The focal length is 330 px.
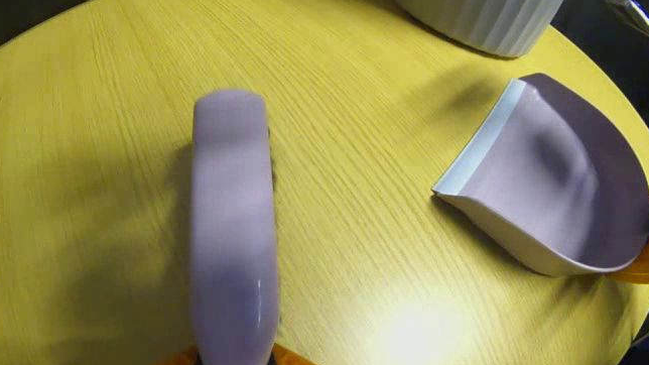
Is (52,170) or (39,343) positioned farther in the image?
(52,170)

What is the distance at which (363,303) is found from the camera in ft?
0.546

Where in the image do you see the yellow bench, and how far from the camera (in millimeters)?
(37, 220), 149 millimeters

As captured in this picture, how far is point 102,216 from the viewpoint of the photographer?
0.160 m

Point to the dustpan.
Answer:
[551,178]

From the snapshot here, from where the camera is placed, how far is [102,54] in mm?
213

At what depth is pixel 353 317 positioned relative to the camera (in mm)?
163

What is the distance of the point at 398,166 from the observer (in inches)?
8.11

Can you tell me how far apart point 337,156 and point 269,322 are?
12.7 cm

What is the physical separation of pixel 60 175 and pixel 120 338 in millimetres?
132

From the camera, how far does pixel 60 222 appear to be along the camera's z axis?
152 mm

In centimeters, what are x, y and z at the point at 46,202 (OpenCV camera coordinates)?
(-18.1, 1.2, 15.5)

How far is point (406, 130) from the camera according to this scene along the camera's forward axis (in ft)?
0.722

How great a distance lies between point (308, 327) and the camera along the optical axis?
157 millimetres

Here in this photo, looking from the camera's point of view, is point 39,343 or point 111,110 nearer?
point 39,343

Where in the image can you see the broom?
(234,238)

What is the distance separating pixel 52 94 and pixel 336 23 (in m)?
0.260

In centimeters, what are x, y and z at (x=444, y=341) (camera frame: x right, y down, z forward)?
(8.1, 10.2, 16.5)

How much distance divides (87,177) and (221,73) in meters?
0.129
